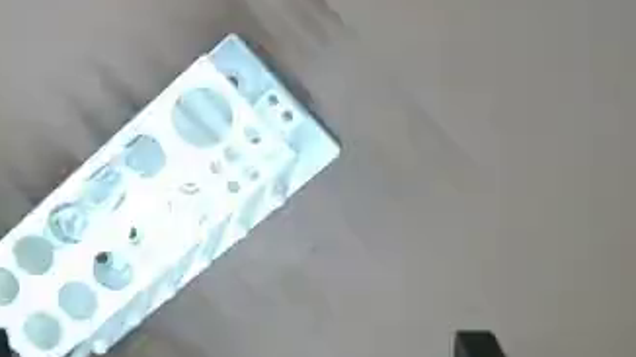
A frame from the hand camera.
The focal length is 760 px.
[request] By how much should the gripper move forward to bring its tips level with the rack located at (x=133, y=199)?
[reply] 8.9 inches
[request] how far left-right is the rack located at (x=133, y=199) relative to the hand
[reply] 2.6 inches to the left
